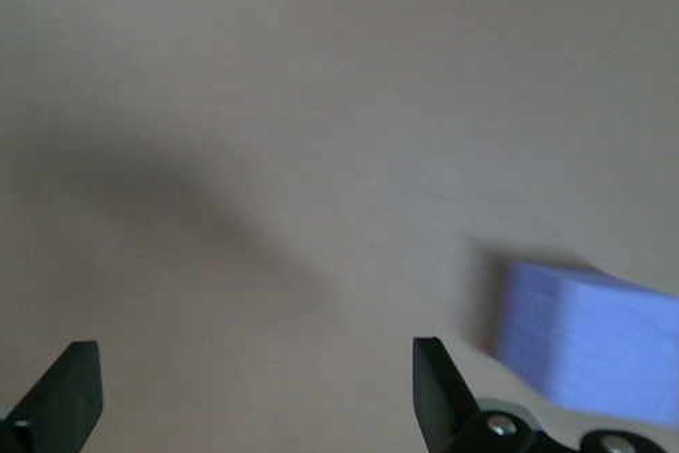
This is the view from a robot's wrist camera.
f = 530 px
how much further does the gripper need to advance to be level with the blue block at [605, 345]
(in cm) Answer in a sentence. In the pointing direction, the distance still to close between the jaws and the blue block at [605, 345] is 7.6 centimeters.
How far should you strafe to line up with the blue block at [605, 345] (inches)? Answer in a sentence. The TCP must translate sideways to align with the blue block at [605, 345], by 6.2 inches to the right.
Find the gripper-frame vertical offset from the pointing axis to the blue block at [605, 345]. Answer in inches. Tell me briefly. Move 1.6 inches down.
